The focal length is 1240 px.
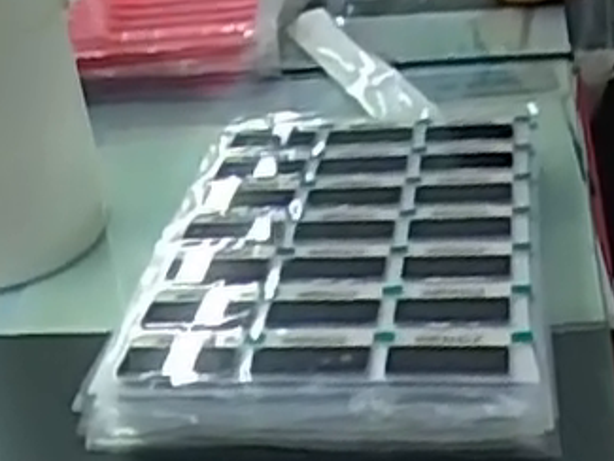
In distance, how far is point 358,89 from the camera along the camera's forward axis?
38.70 inches

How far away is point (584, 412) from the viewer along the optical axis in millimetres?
634

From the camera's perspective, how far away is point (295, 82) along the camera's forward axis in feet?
3.328

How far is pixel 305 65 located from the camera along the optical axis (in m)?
1.067

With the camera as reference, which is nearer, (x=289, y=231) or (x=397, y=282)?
(x=397, y=282)

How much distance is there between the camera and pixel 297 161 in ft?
2.542

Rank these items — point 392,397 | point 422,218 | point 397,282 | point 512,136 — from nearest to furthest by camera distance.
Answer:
point 392,397 → point 397,282 → point 422,218 → point 512,136

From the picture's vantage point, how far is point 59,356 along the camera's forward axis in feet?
2.261

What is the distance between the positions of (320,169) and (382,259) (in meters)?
0.129

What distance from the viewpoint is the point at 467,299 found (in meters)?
0.599

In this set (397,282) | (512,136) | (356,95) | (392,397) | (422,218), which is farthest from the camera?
(356,95)

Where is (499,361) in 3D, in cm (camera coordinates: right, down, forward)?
(8.6, 5.8, 55.5)

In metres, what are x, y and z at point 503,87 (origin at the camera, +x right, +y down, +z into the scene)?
(0.150, -0.109, 0.948)

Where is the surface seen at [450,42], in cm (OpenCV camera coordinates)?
(12.3, -16.1, 105.8)

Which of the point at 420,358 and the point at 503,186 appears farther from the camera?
the point at 503,186

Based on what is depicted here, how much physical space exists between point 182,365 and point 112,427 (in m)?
0.043

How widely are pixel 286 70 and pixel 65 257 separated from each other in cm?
34.2

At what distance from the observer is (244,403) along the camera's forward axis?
0.554 metres

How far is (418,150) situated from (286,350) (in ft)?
0.771

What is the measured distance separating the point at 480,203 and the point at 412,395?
0.178 m

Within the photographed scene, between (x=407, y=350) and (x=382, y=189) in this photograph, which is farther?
(x=382, y=189)

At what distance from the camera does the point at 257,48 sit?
998 millimetres

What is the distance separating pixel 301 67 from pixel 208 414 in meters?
0.551
